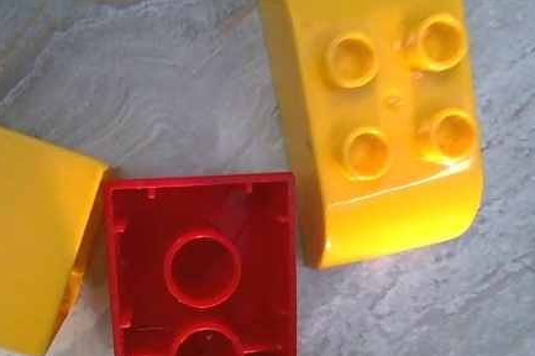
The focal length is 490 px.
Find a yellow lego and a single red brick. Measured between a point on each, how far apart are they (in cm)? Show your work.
Yellow lego: at (399, 93), depth ≈ 8.6 cm
Single red brick: at (205, 346), depth ≈ 8.8 cm
Offset across the image ≈ 5.7 cm
Depth offset = 8.8 − 8.6 = 0.2 cm
Straight-line distance = √(offset across the image² + depth offset²) = √(5.7² + 0.2²) = 5.7 cm
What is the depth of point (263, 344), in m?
0.084
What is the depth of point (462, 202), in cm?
9.1
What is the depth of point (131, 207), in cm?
8.4
